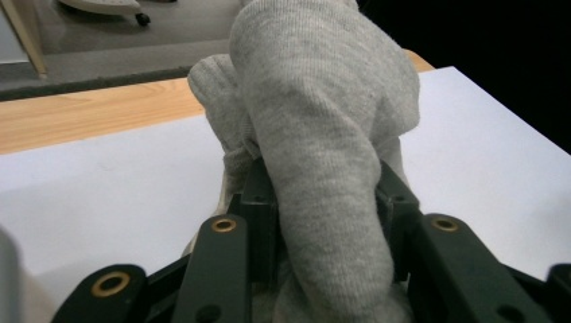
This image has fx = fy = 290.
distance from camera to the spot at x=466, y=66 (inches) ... 39.7
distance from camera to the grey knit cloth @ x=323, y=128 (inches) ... 2.9
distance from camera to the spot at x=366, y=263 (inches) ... 2.6
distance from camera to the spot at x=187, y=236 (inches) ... 9.1
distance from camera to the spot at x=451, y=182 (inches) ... 13.3
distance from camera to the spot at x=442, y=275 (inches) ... 2.4
